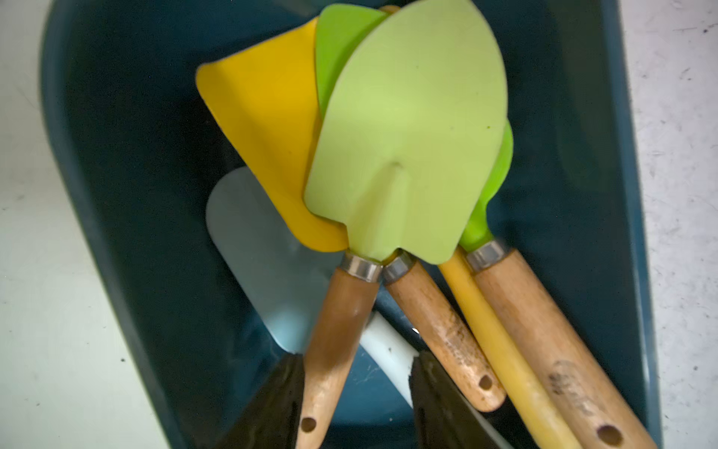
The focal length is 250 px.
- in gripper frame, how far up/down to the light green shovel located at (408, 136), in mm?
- Move the gripper 71 millimeters up.
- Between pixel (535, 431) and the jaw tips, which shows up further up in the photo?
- In the photo, the jaw tips appear further up.
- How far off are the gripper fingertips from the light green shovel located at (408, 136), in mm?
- Close to 87 millimeters.
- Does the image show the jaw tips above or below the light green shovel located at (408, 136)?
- In the image, the jaw tips are below the light green shovel located at (408, 136).
